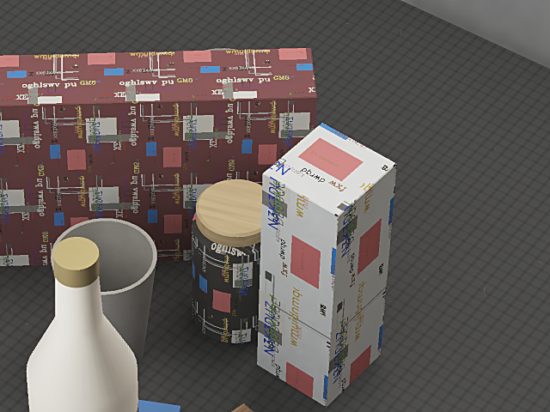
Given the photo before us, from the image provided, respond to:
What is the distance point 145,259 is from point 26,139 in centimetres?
13.4

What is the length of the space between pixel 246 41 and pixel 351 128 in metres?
0.147

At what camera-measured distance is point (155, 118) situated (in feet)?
5.951

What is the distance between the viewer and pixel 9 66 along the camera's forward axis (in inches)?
71.88

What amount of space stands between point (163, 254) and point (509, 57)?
1.326ft

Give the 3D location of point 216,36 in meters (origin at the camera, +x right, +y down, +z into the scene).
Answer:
(-0.053, -0.155, 2.132)

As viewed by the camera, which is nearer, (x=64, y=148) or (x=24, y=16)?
(x=64, y=148)

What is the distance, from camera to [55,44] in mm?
2119

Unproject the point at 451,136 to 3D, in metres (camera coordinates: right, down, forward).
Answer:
(0.155, -0.061, 2.045)

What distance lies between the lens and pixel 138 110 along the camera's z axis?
5.928 feet

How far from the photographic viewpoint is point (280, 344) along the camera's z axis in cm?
181.3

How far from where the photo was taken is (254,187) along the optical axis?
1813 millimetres

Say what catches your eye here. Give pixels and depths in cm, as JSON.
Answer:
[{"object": "jar", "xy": [227, 260], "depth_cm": 179.3}]

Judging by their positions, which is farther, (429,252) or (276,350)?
(429,252)

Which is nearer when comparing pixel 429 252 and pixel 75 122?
pixel 75 122

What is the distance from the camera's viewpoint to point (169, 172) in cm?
185.7

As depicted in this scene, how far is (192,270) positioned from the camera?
1.840 meters

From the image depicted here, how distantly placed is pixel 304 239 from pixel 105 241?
187 mm
